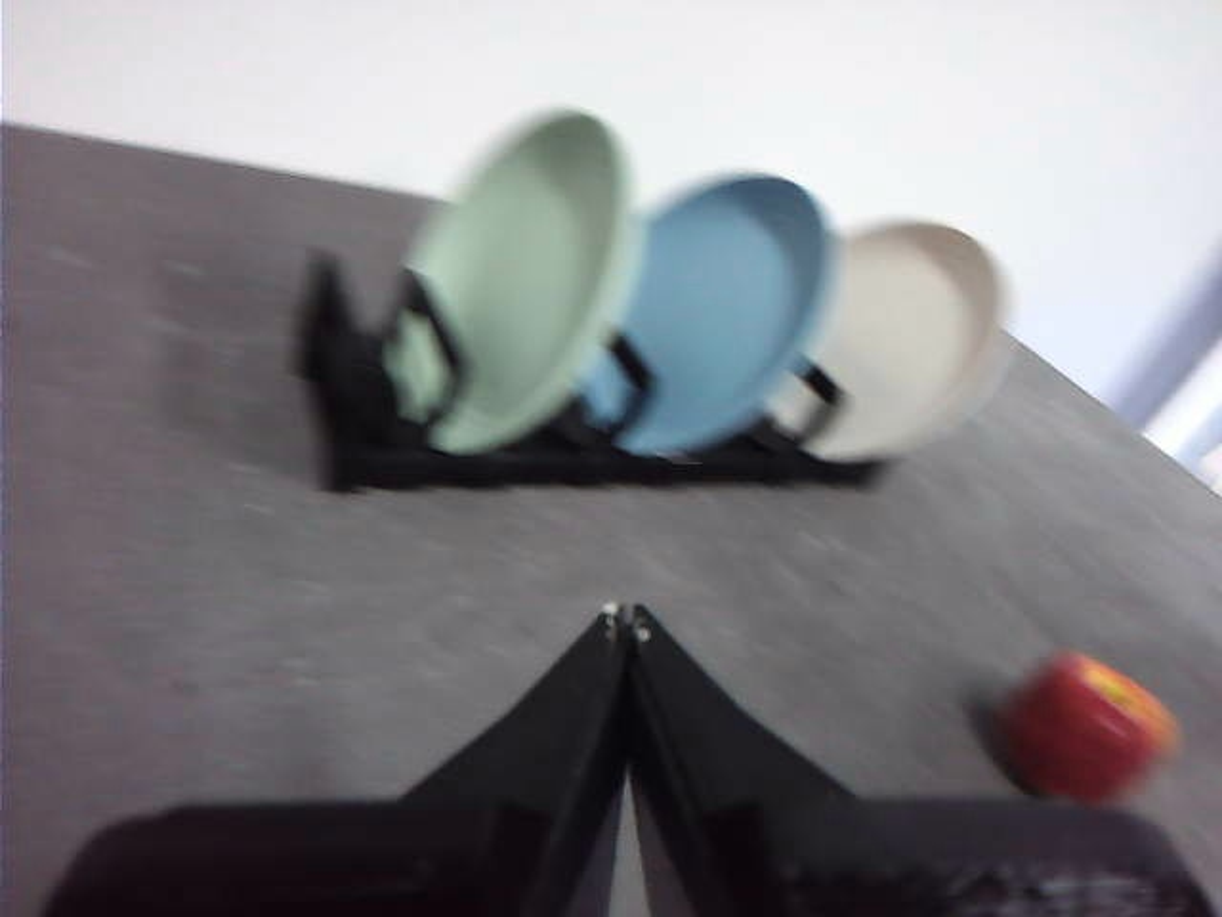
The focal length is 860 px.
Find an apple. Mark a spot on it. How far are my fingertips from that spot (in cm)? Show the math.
Where the fingertips would meet: pixel (624, 635), depth ≈ 13.3 cm
Apple: pixel (1085, 723), depth ≈ 41.7 cm
Ahead = object depth - fingertip depth = 41.7 - 13.3 = 28.4 cm
Right of the fingertips ≈ 22.0 cm
Down from the fingertips ≈ 9.9 cm
Straight-line distance = √(ahead² + right² + down²) = √(28.4² + 22.0² + 9.9²) = 37.3 cm
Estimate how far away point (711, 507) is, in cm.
55.1
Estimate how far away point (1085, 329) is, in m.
1.423
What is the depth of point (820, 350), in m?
0.662
